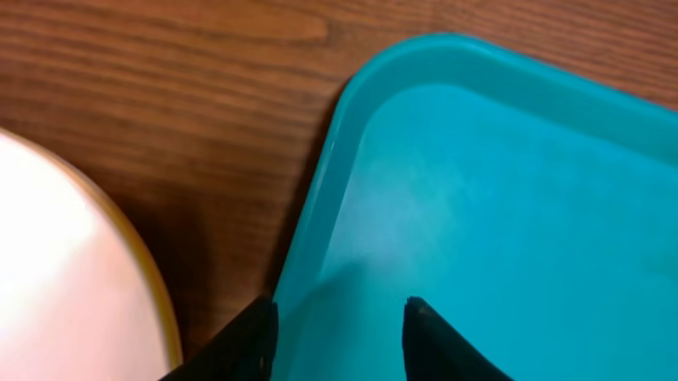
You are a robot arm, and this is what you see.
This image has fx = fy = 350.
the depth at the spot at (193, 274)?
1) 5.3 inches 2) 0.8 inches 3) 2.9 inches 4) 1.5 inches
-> 1) 5.3 inches
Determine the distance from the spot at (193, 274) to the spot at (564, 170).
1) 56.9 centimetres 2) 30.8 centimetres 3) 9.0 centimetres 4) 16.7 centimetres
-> 4) 16.7 centimetres
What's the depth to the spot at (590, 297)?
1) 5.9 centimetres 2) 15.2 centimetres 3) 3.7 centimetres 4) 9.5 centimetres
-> 2) 15.2 centimetres
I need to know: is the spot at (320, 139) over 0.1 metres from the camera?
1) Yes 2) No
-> 1) Yes
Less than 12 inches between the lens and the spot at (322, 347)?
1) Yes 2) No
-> 1) Yes
